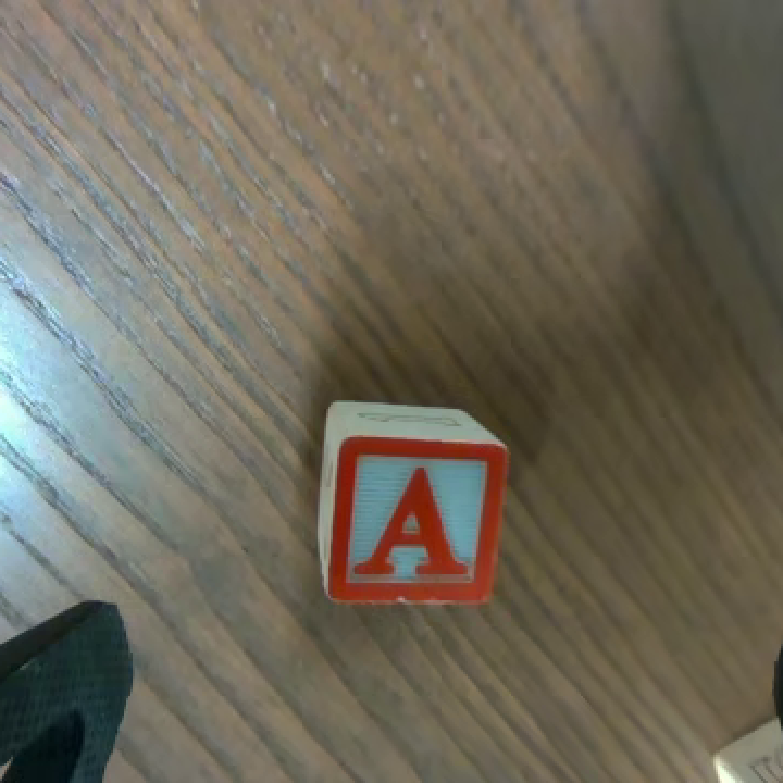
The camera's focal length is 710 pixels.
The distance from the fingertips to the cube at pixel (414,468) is 3 centimeters.
